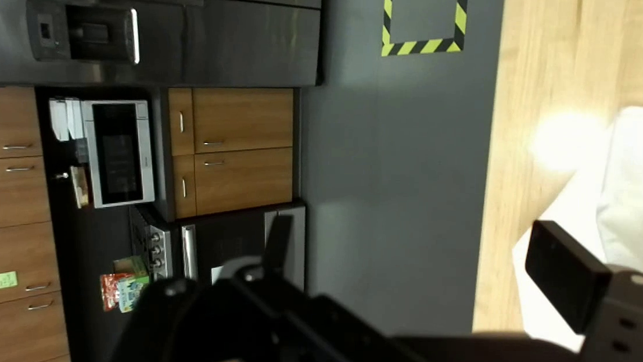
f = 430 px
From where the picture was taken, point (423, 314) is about 190 cm away.
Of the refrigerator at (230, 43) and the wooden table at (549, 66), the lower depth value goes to the wooden table.
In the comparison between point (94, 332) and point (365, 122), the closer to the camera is point (365, 122).
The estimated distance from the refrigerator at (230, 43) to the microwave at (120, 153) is 83 cm.
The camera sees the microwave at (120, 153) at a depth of 227 cm.
